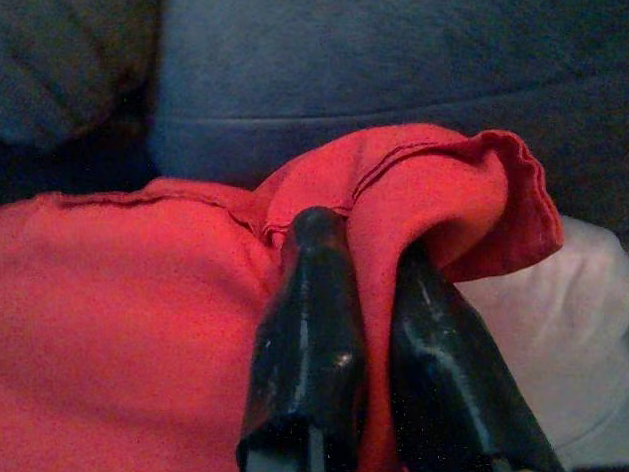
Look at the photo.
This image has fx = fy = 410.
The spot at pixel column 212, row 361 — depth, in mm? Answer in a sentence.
Seen from the camera, the spot at pixel column 212, row 361 lies at a depth of 92 millimetres.
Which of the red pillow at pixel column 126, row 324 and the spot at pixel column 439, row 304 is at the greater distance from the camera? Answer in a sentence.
Of the red pillow at pixel column 126, row 324 and the spot at pixel column 439, row 304, the more distant from the viewpoint is the red pillow at pixel column 126, row 324.
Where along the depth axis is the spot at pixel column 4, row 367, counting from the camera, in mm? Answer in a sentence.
Seen from the camera, the spot at pixel column 4, row 367 lies at a depth of 115 millimetres.
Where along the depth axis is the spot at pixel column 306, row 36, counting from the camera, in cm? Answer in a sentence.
The distance from the camera to the spot at pixel column 306, row 36 is 17.7 centimetres.
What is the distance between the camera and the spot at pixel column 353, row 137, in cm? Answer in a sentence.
From the lens, the spot at pixel column 353, row 137 is about 12.2 centimetres away.
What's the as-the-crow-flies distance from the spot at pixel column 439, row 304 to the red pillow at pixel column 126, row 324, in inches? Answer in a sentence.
The direct distance between the spot at pixel column 439, row 304 and the red pillow at pixel column 126, row 324 works out to 3.1 inches.
